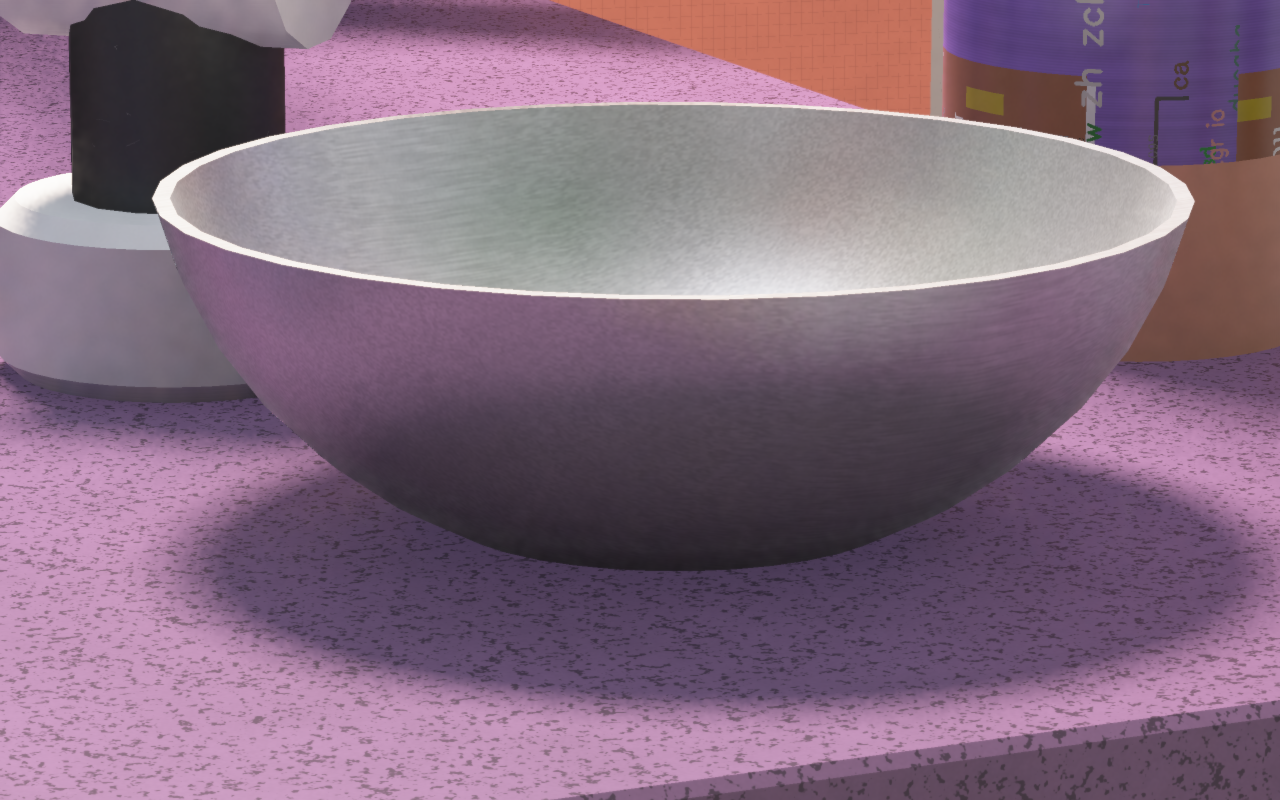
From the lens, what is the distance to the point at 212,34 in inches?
39.91

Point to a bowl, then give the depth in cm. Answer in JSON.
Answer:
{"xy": [673, 378], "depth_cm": 84.0}

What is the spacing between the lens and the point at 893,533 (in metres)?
0.907

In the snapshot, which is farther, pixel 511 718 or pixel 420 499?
pixel 420 499

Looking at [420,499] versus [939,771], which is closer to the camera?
[939,771]

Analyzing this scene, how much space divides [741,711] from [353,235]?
19.5 centimetres

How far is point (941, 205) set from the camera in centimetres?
98.8

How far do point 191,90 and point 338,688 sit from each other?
8.66 inches

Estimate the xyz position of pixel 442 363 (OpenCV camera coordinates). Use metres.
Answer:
(-0.032, -0.006, 0.848)

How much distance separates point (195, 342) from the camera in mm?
1010

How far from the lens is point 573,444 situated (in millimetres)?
852

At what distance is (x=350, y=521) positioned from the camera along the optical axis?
0.928m

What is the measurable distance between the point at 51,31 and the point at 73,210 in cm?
3.7

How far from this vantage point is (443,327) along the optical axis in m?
0.844

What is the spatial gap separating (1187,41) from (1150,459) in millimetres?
106

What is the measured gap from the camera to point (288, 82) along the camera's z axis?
1375 millimetres

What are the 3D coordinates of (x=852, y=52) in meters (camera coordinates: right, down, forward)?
(0.156, -0.256, 3.863)

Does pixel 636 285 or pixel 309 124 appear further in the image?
pixel 309 124
